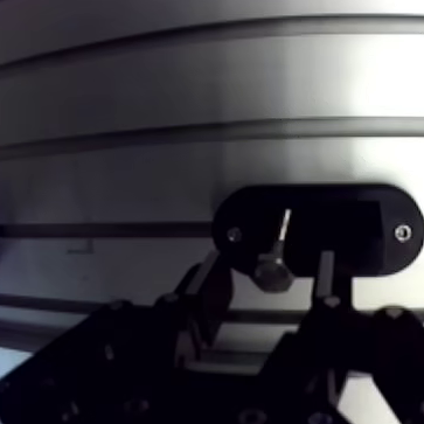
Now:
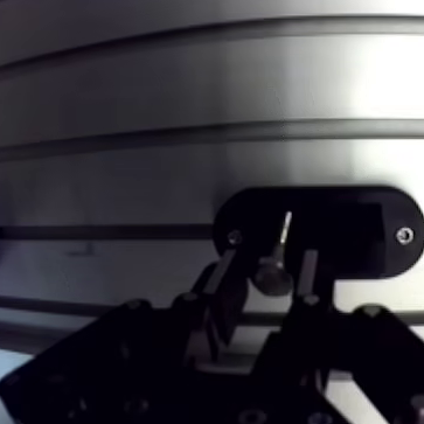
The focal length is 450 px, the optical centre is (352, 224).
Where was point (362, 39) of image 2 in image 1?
[362, 38]
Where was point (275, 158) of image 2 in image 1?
[274, 156]
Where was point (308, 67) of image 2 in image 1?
[307, 66]
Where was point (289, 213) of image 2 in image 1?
[288, 210]
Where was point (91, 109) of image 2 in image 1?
[92, 107]
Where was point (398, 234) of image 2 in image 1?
[396, 231]
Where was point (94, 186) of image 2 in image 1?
[94, 184]
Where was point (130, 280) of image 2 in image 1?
[129, 278]
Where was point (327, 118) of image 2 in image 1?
[326, 116]
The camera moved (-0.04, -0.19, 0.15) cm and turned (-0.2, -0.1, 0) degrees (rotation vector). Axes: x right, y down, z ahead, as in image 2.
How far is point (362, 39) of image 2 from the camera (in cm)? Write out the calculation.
In image 1: (362, 38)
Lens distortion: too large to triangulate
Estimated depth: about 19.4 cm
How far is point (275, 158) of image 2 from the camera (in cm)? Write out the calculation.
In image 1: (274, 156)
Lens distortion: small
With the camera's turn undone = (274, 156) rotated by (0.2, 0.1, 0) degrees = (275, 154)
Disparity in y = 154 - 158 = -4 px, too small to triangulate
Estimated depth: about 21.1 cm
